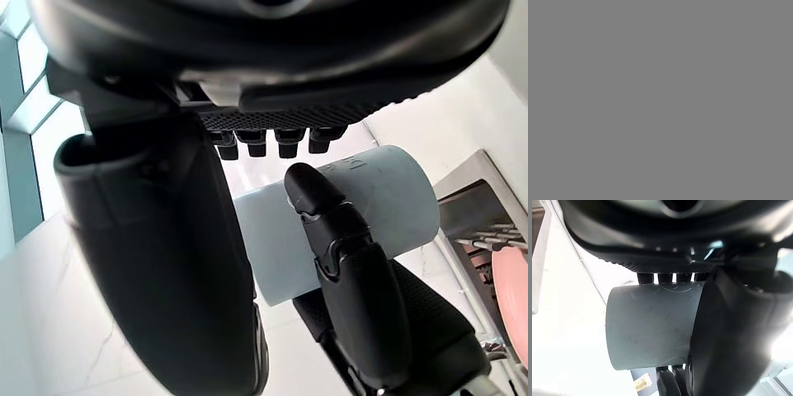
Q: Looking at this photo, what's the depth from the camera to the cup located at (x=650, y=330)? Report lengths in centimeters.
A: Roughly 7.8 cm.
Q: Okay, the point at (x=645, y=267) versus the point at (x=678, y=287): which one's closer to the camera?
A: Closer: the point at (x=645, y=267)
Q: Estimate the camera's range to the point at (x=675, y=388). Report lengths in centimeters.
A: Close to 9.4 cm.
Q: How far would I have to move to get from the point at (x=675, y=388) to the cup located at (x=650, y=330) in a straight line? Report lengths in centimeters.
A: Estimated: 5.3 cm.
